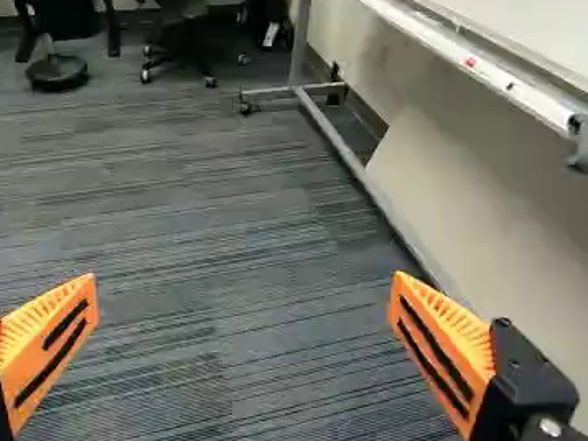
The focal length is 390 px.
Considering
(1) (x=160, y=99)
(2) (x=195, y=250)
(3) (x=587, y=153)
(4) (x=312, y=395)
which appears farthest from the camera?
(1) (x=160, y=99)

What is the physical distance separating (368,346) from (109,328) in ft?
2.33

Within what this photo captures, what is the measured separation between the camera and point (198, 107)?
1.92 m

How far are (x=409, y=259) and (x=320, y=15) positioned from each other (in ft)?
4.95

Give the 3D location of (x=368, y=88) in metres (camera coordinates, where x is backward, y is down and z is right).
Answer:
(-1.836, -0.610, 0.331)

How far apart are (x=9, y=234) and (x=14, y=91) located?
112.3 cm

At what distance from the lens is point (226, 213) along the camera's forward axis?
4.620ft

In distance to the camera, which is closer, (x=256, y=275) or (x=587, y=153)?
(x=587, y=153)

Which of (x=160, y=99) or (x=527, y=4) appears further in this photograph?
(x=160, y=99)

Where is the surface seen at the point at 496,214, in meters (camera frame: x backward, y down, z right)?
(-1.085, -0.018, 0.505)

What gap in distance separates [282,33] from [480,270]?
6.670 ft

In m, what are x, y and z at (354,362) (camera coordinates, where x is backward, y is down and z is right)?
(-1.089, 0.371, 0.152)

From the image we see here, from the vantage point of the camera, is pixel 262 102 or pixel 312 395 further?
pixel 262 102

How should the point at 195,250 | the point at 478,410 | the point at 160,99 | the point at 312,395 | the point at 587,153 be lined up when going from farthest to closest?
the point at 160,99, the point at 195,250, the point at 312,395, the point at 587,153, the point at 478,410

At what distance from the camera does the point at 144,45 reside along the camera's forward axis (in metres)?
2.42

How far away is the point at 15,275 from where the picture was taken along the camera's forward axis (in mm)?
1110

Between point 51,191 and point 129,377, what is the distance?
2.712ft

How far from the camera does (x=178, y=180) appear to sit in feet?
4.95

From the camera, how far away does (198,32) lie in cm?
221.9

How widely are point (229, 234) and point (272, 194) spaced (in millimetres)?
260

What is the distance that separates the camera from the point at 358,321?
3.851ft

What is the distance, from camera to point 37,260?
115.9 centimetres

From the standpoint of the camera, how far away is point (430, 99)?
1283 mm
